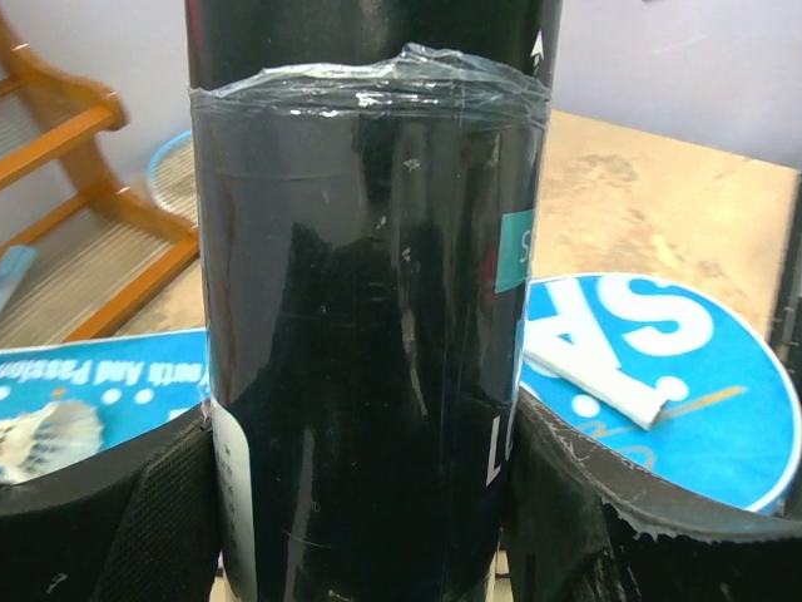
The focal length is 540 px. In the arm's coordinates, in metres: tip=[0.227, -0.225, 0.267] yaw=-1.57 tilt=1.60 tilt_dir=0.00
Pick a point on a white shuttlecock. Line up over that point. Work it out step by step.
White shuttlecock: pixel (30, 444)
Where the gripper would land: below the image
Offset right in the image: about -0.245 m
Offset up in the image: about 0.087 m
Image right, in the arm's axes = (cos(yaw), sin(yaw)) = (cos(-1.57), sin(-1.57)) = (0.001, -1.000)
Image up, in the arm's axes = (-sin(yaw), cos(yaw)) = (1.000, 0.001)
Move = offset right * image right + offset up * image up = -0.245 * (0.001, -1.000) + 0.087 * (1.000, 0.001) = (0.087, 0.245) m
Target = tip + move = (0.227, -0.225) + (0.087, 0.245) = (0.314, 0.020) m
Length of the move = sqrt(0.087^2 + 0.245^2) = 0.260 m
Lined up already (within 0.02 m)? 0.260 >= 0.02, so no
